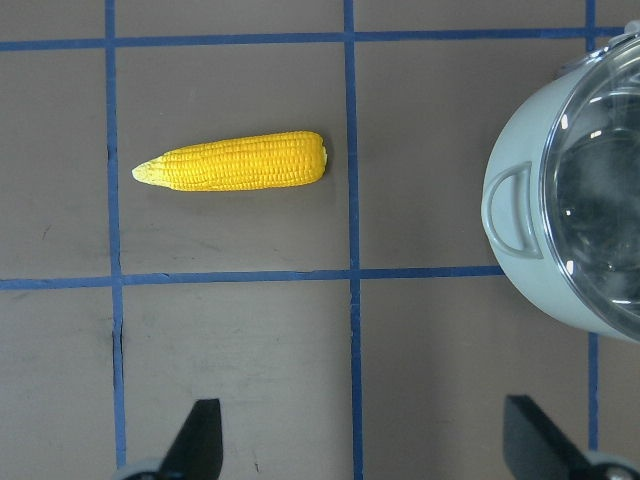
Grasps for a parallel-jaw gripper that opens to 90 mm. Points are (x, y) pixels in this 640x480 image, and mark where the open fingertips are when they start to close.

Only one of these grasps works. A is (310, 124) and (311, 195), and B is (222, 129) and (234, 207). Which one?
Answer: B

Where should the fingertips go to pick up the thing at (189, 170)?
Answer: [[228, 132], [235, 202]]

